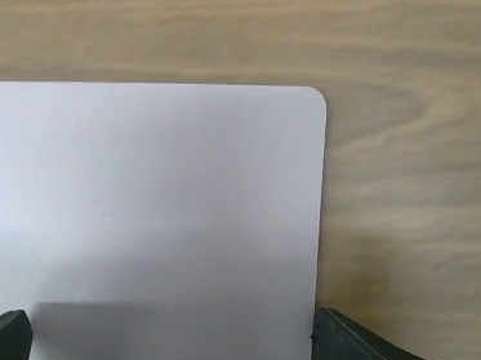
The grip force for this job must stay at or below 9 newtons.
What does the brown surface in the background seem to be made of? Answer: It seems to be made of wood or a wood-look material.
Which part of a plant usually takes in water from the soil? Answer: The roots usually take in water from the soil.
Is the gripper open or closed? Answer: The gripper is open, with its two dark fingers well apart.
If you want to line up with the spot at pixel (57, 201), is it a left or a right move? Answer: left
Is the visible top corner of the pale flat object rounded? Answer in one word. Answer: Yes
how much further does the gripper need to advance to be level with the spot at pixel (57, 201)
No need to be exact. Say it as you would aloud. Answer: four centimetres
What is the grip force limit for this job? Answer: The grip force limit is 9 newtons.
